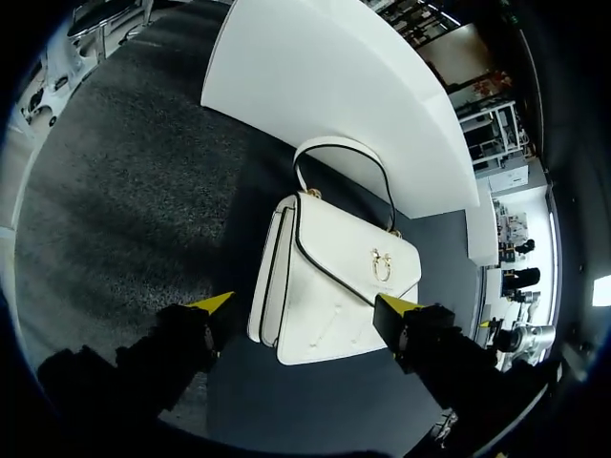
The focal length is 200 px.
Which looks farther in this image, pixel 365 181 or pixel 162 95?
pixel 365 181

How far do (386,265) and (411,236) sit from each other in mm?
208

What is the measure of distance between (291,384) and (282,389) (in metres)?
0.01

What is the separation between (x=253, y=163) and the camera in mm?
200

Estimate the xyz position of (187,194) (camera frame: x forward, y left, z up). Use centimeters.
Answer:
(16.0, 10.7, 3.0)

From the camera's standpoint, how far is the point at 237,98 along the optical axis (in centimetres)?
16.1

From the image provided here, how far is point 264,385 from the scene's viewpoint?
166 mm

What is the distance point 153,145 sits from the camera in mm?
142

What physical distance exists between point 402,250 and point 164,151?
279 mm

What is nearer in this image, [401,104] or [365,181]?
[401,104]

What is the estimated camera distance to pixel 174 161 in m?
0.15

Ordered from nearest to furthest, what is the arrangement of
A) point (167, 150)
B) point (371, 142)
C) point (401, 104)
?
point (401, 104) < point (167, 150) < point (371, 142)

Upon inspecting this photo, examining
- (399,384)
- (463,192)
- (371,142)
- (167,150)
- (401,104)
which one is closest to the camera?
(401,104)

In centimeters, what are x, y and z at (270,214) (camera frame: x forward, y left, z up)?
(20.3, 3.5, 1.3)

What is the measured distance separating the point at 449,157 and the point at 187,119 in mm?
279

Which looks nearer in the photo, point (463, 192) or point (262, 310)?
point (262, 310)

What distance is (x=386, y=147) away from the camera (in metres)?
0.19

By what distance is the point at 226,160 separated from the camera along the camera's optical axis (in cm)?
18.4

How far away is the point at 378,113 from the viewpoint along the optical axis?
14.7 centimetres

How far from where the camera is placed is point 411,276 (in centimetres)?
21.7

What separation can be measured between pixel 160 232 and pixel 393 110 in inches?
8.82

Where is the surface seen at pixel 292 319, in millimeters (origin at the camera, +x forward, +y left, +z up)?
(127, 8, -62)

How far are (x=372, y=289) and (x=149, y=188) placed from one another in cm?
22.3
